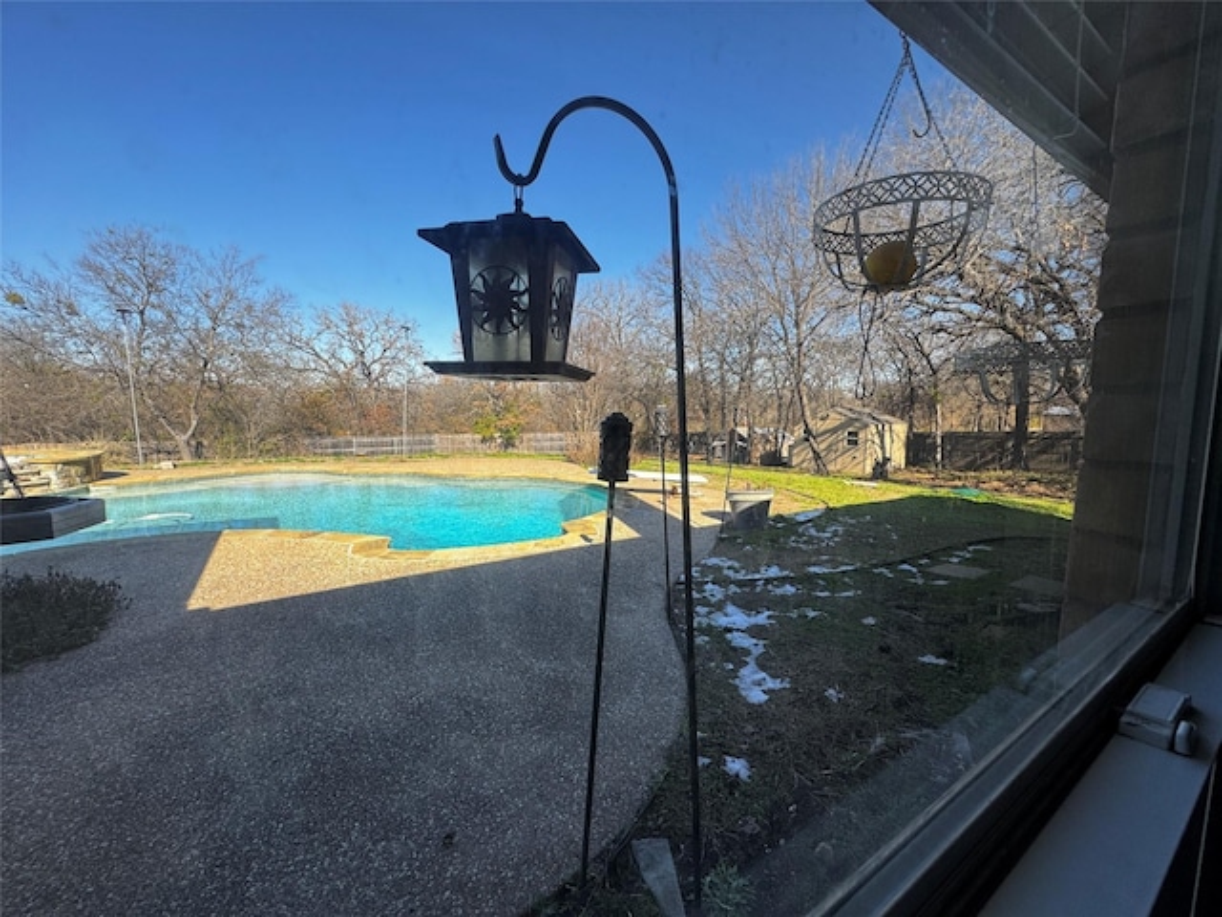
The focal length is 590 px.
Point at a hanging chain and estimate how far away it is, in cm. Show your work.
Location: (888, 113)
Edge pixels: (863, 176), (907, 37)
Apparent size = √((907 - 863)² + (176 - 37)²) = 146 px
True size ≈ 30.0 cm
Depth = focal length · true size / apparent size = 590 · 30.0 / 146 = 121.2 cm
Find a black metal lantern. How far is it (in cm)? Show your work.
Location: (514, 297)
Edge pixels: (506, 214), (522, 379)
Apparent size = √((522 - 506)² + (379 - 214)²) = 166 px
True size ≈ 22.5 cm
Depth = focal length · true size / apparent size = 590 · 22.5 / 166 = 80.0 cm
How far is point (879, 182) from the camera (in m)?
1.204
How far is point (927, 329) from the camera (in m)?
1.446
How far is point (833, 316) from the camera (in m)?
1.472
